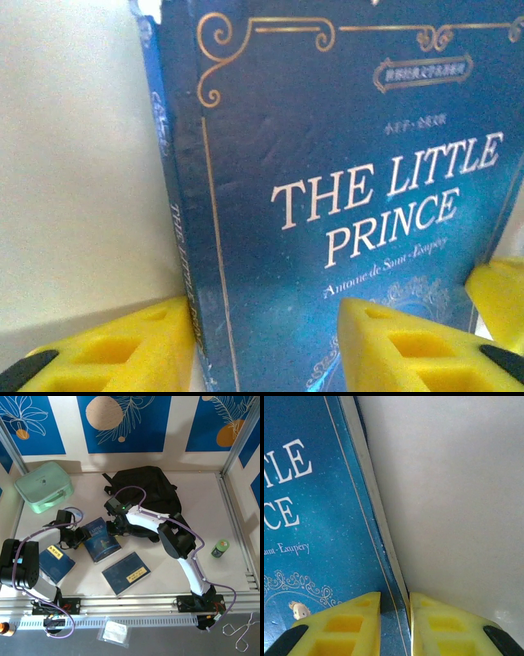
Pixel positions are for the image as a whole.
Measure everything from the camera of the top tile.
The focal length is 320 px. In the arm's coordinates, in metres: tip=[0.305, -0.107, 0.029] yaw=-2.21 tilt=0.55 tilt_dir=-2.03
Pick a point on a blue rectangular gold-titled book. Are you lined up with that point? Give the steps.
Blue rectangular gold-titled book: pixel (343, 188)
Where the gripper would land: (267, 315)
Offset right in the image ≈ 0.022 m
Offset up in the image ≈ 0.035 m
Image right, in the arm's axes = (cos(yaw), sin(yaw)) = (cos(-2.21), sin(-2.21)) = (-0.597, -0.803)
Image up, in the arm's axes = (-sin(yaw), cos(yaw)) = (0.803, -0.597)
Move = offset right * image right + offset up * image up = 0.022 * (-0.597, -0.803) + 0.035 * (0.803, -0.597) = (0.015, -0.039) m
Goal = tip + move = (0.305, -0.107) + (0.015, -0.039) = (0.320, -0.146) m
Length of the move = sqrt(0.015^2 + (-0.039)^2) = 0.042 m
Lined up (within 0.02 m)? 0.042 >= 0.02, so no
